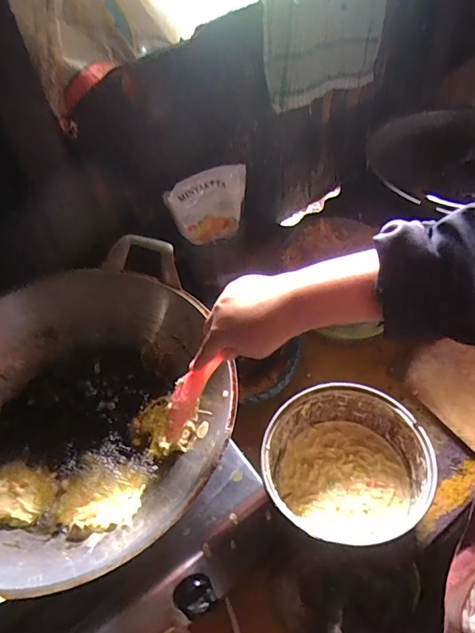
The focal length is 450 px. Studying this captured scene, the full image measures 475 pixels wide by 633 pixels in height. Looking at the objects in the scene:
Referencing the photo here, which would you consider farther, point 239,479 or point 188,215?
point 188,215

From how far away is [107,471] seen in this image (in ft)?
1.765

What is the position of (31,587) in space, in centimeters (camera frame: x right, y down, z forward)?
(-18.4, 24.2, 40.3)

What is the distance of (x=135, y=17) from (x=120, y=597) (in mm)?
726

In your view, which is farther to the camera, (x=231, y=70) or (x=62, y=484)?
(x=231, y=70)

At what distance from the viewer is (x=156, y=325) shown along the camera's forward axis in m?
0.632

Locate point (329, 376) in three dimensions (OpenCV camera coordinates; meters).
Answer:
(0.157, 0.103, 0.772)

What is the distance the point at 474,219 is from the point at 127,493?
0.450 metres

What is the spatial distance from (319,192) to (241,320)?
30.02 inches

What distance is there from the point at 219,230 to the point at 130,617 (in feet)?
1.855

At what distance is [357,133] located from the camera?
99.5 cm

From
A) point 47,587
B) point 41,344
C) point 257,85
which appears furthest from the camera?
point 257,85

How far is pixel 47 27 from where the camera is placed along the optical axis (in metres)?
0.498

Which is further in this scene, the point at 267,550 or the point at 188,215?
the point at 188,215

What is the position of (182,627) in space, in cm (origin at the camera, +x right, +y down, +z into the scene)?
(-6.3, 35.8, 51.9)

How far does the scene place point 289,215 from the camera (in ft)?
3.475

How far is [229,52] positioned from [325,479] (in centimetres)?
63.5

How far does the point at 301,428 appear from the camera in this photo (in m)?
0.692

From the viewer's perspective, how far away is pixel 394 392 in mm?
728

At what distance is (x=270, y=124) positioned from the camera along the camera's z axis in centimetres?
82.1

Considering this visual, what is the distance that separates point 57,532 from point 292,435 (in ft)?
1.139

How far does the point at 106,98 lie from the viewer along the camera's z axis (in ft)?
1.882

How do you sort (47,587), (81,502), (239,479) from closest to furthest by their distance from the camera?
(47,587)
(81,502)
(239,479)
